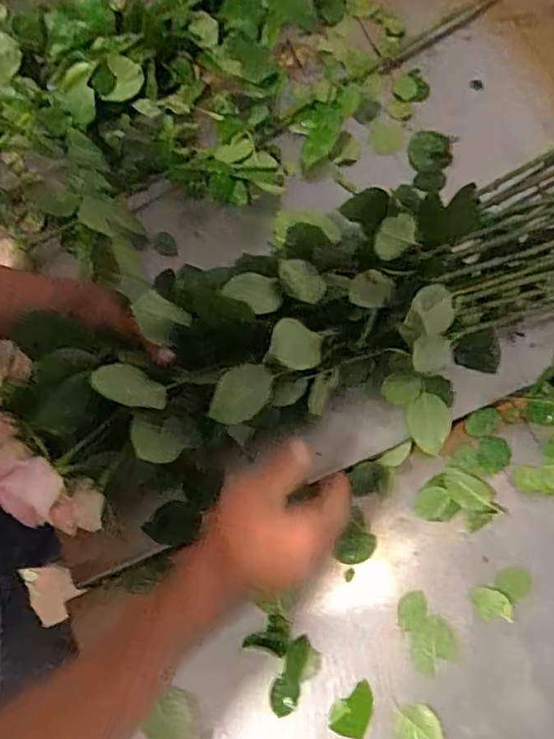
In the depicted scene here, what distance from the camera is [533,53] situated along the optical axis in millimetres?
728

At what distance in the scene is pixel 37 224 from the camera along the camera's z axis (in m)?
0.660

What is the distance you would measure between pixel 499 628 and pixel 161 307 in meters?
0.434

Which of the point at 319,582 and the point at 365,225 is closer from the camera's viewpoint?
the point at 319,582

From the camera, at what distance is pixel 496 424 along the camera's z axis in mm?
618

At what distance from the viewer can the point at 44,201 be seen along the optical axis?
693 mm

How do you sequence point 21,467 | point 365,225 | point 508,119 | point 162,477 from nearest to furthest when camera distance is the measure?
point 21,467, point 162,477, point 365,225, point 508,119

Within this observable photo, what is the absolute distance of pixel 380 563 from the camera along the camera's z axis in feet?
1.895

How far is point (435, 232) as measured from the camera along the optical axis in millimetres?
643

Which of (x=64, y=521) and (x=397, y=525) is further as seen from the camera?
(x=397, y=525)

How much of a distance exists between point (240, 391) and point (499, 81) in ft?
1.726

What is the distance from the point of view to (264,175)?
0.656 meters

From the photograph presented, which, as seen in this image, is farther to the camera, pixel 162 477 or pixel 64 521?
pixel 162 477

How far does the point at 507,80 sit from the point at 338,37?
21.1cm

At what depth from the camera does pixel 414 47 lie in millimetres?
771

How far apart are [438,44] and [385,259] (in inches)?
15.78

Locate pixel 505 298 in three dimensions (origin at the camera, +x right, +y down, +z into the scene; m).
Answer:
(0.242, -0.074, 0.628)

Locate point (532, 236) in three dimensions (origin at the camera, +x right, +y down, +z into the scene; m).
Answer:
(0.283, -0.146, 0.664)

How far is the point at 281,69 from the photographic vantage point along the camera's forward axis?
723mm

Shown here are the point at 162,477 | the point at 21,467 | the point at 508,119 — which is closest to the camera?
the point at 21,467

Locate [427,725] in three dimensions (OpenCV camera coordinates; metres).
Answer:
(0.137, 0.325, 0.518)

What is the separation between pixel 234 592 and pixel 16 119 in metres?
0.523

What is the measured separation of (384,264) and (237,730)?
0.440 metres
